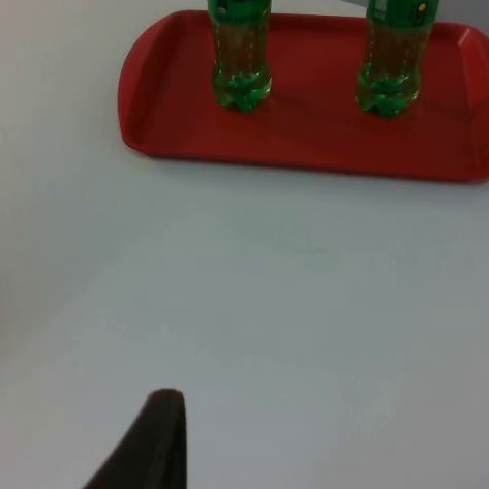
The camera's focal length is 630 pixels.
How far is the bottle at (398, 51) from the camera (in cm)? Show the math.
Physical size ≈ 5.2 cm
Endpoints: (366, 45), (422, 56)
Size in pixels = √((422 − 366)² + (56 − 45)²) = 57 px
Depth = focal length × physical size ÷ size in pixels = 630 × 5.2 ÷ 57 = 57.5 cm
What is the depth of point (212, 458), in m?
0.408
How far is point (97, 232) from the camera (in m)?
0.544
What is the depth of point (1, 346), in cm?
47.1
